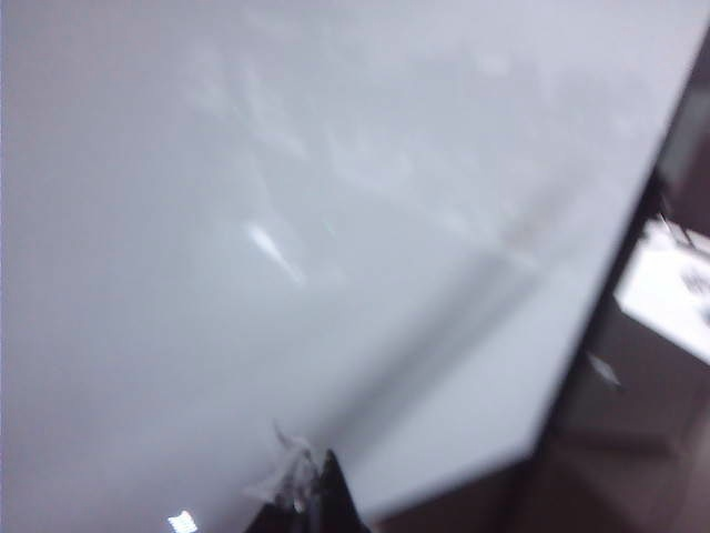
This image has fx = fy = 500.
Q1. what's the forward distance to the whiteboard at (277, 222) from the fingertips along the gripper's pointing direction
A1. 292 millimeters or so.

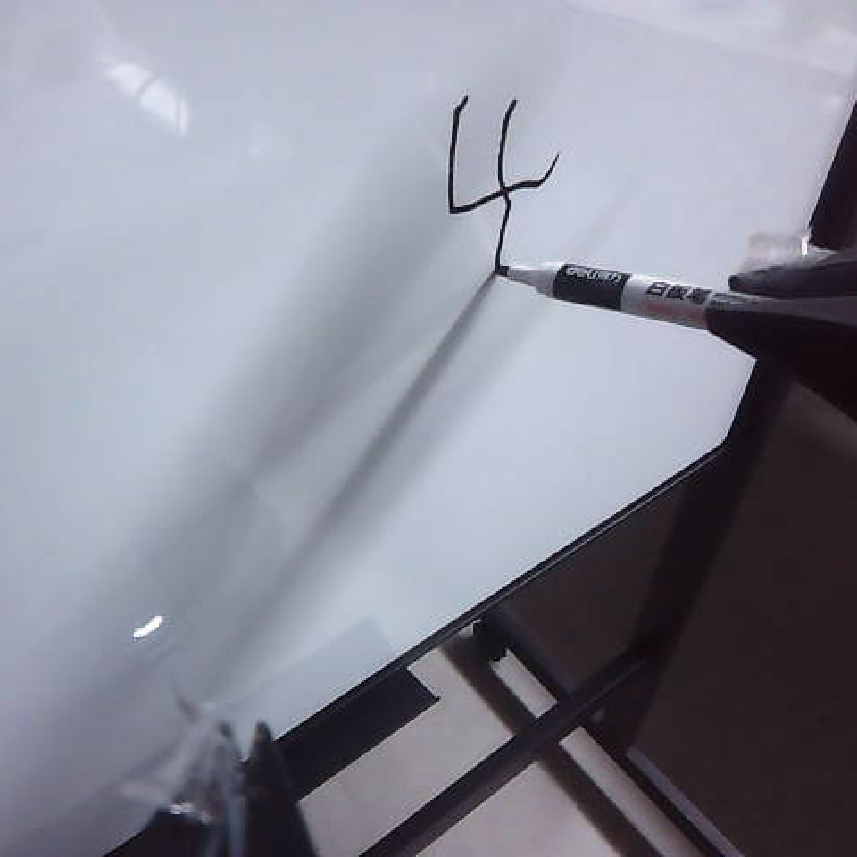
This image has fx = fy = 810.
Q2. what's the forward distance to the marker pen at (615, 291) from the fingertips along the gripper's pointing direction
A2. 231 millimeters or so.

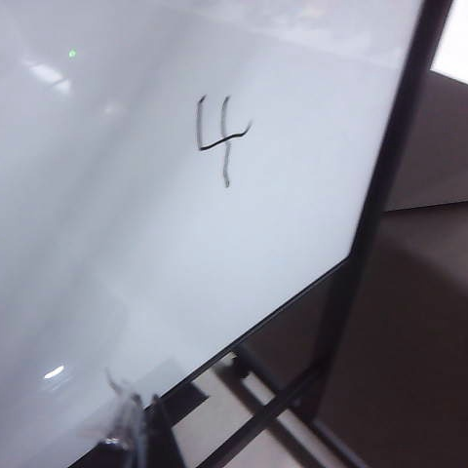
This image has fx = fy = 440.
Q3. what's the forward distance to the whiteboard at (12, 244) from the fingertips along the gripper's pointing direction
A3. 182 millimeters or so.

